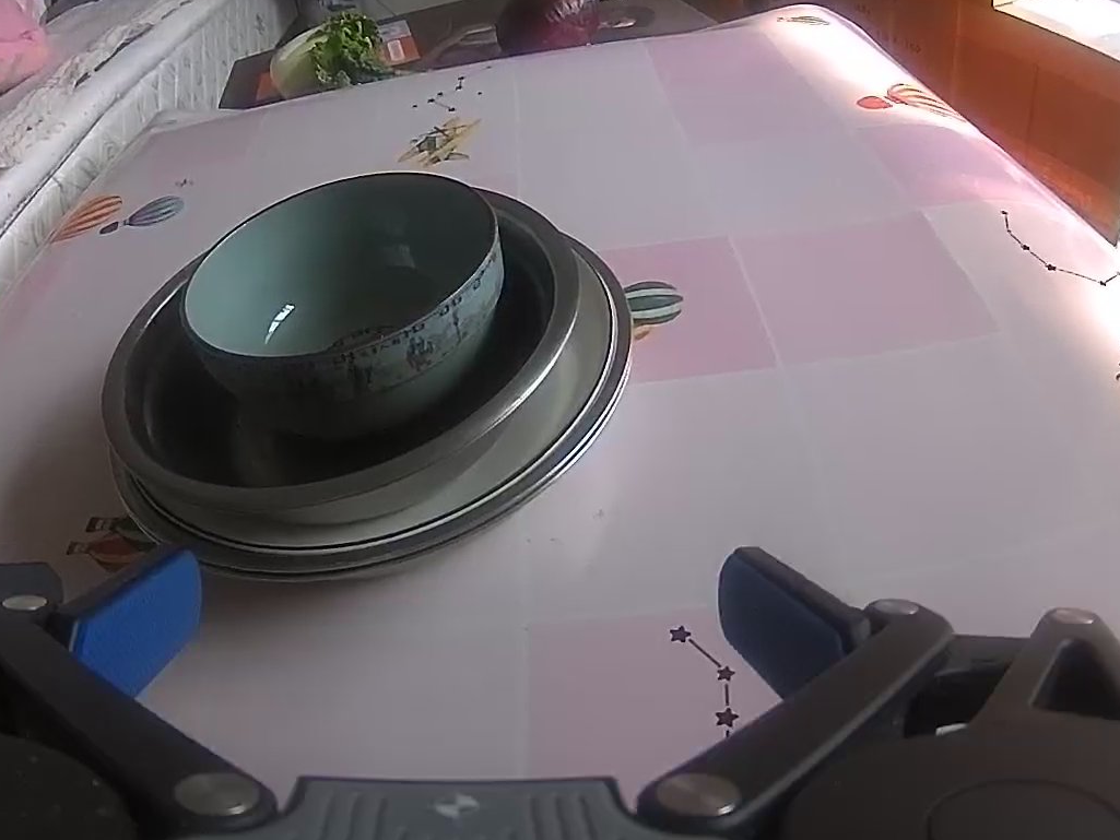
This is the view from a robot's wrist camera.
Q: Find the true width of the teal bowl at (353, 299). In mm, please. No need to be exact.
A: around 104 millimeters
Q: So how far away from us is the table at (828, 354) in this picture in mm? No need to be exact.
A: around 295 millimeters
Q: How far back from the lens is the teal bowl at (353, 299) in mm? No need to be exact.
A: around 315 millimeters
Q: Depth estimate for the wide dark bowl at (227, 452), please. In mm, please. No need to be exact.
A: around 280 millimeters
